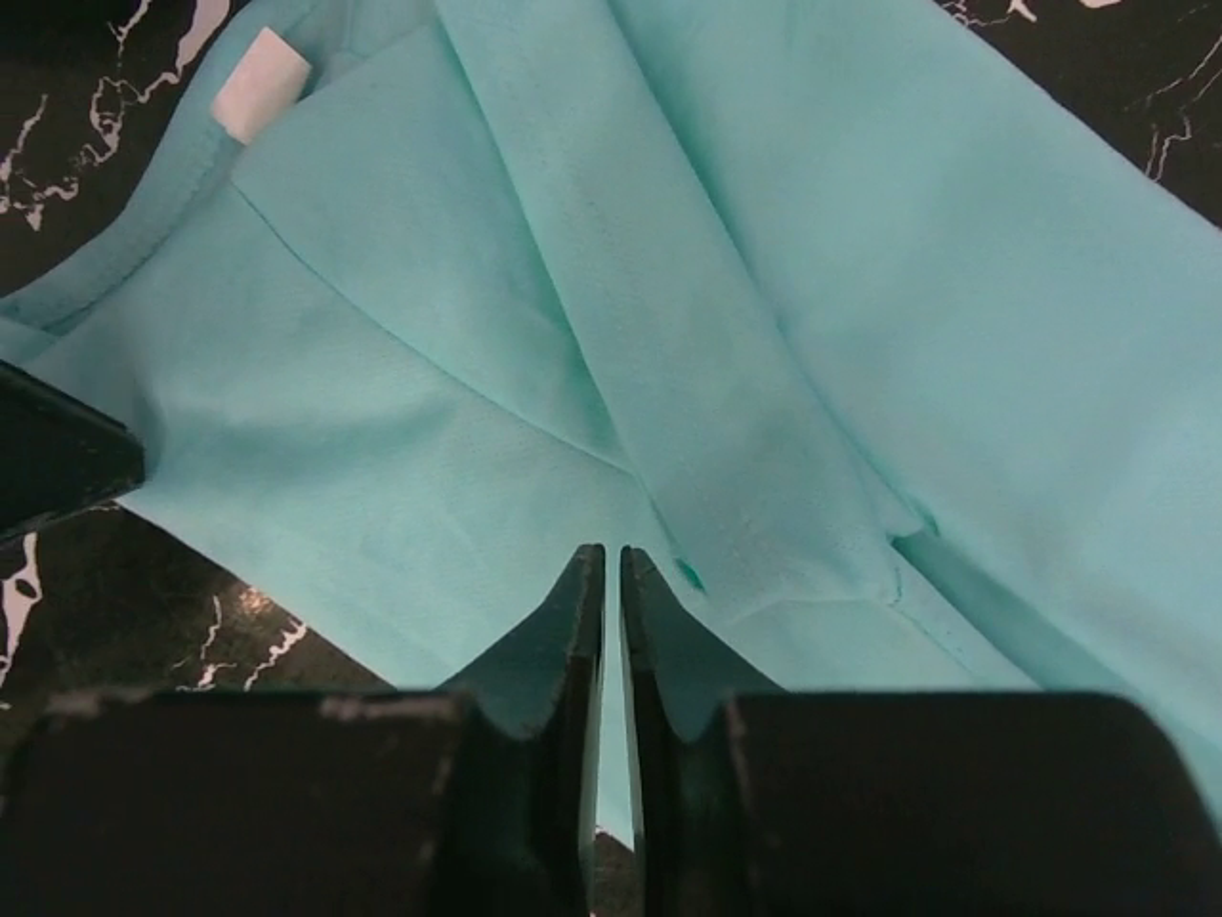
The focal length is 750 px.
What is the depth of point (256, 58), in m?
0.178
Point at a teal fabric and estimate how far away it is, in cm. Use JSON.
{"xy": [766, 295], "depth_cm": 18.0}
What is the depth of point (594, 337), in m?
0.177
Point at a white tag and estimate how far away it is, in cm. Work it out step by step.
Position in the image: (264, 85)
Opposite edges: (230, 135), (289, 48)
Span in pixels = √((289 - 230)² + (135 - 48)²) = 105 px
Real span ≈ 2.5 cm
Depth = focal length × real span / span in pixels = 750 × 2.5 / 105 = 17.9 cm
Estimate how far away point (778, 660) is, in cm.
19.5
